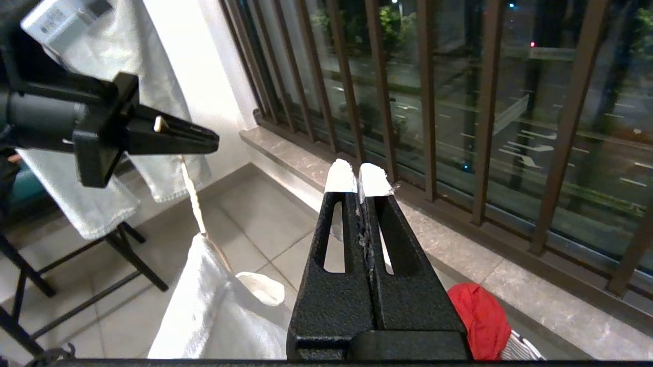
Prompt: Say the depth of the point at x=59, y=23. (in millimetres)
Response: Approximately 211 millimetres.

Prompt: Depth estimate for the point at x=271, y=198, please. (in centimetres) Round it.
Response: Approximately 147 centimetres.

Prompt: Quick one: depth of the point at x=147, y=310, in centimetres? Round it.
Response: Approximately 102 centimetres.

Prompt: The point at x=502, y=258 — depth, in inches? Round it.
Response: Approximately 28 inches.

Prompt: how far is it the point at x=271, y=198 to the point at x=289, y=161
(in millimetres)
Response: Approximately 332 millimetres.

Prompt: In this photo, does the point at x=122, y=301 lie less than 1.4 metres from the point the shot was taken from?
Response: Yes.

